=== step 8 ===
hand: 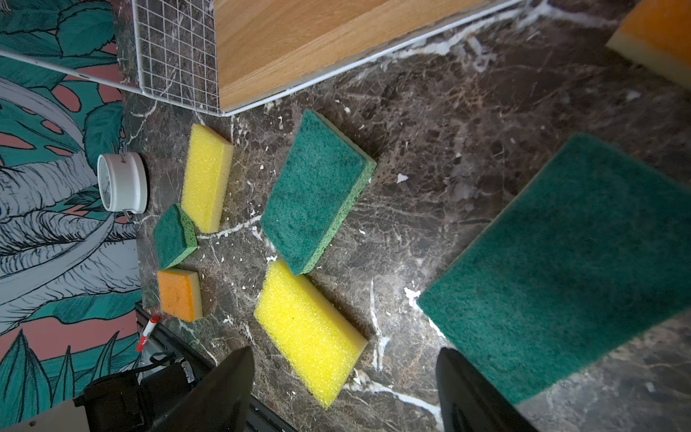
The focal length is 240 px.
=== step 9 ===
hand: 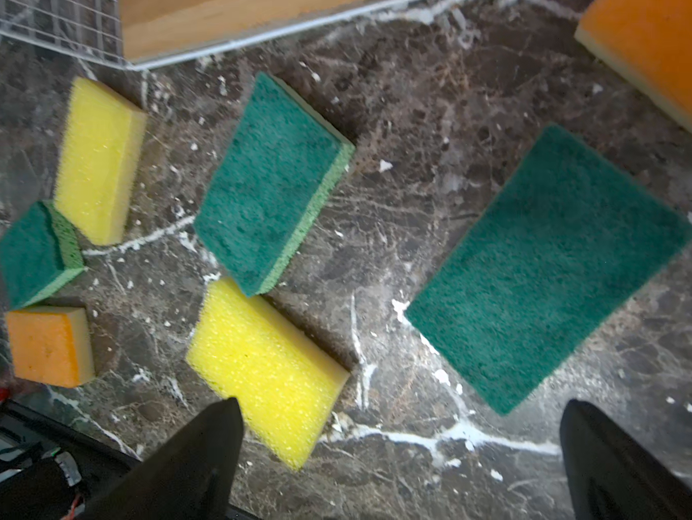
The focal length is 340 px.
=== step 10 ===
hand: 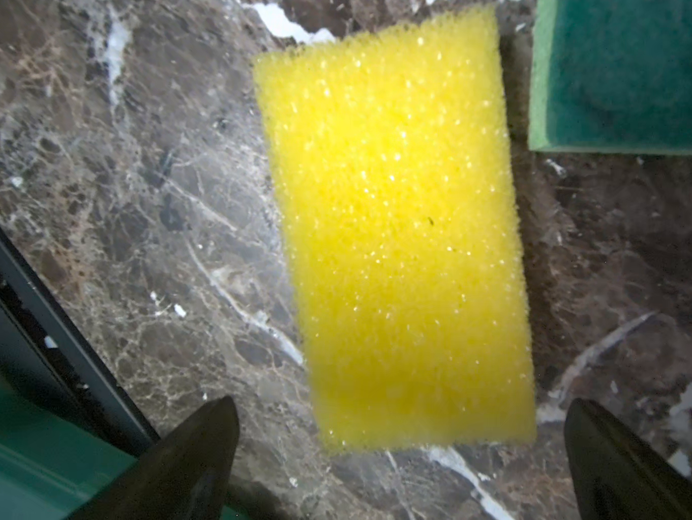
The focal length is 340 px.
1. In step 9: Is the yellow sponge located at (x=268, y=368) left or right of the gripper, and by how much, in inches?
left: 3.3
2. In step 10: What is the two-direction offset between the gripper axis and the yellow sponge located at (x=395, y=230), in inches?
right: 0.0 and up: 1.6
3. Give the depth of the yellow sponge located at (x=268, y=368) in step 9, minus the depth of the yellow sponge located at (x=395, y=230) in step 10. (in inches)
5.0
